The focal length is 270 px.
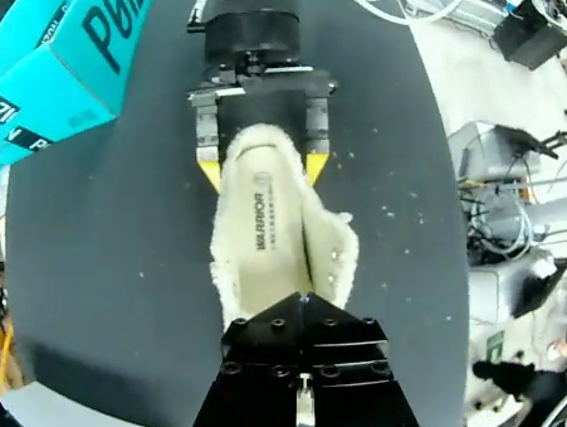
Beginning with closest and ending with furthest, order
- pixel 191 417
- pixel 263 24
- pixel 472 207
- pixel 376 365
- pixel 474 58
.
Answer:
pixel 376 365
pixel 263 24
pixel 191 417
pixel 472 207
pixel 474 58

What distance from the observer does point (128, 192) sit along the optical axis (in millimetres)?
262

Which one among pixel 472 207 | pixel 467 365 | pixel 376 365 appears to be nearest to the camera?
pixel 376 365

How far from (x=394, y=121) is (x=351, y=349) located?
0.957 feet

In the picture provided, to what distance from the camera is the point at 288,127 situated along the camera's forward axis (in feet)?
0.925

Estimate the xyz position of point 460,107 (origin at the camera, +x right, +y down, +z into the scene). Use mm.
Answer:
(988, -588, 1163)

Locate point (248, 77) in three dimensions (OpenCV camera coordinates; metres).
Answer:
(-0.032, -0.115, 0.204)

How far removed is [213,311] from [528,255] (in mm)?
1150

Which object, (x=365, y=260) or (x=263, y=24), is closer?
(x=263, y=24)

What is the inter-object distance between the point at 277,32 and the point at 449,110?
55.04 inches

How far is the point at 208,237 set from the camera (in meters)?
0.260

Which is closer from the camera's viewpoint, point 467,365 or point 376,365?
point 376,365

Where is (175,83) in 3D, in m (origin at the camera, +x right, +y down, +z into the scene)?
(-0.138, -0.159, 0.285)

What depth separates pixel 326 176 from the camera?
27.6cm

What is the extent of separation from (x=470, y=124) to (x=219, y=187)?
0.980m

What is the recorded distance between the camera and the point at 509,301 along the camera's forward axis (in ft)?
2.246

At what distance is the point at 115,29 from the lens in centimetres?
23.0

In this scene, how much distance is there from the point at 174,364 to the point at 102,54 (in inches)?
14.17

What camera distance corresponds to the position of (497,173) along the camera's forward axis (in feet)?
2.413

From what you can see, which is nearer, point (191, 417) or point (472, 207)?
point (191, 417)

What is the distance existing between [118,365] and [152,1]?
1.799 ft

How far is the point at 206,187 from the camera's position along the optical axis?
268mm

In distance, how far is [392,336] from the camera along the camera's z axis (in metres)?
0.255
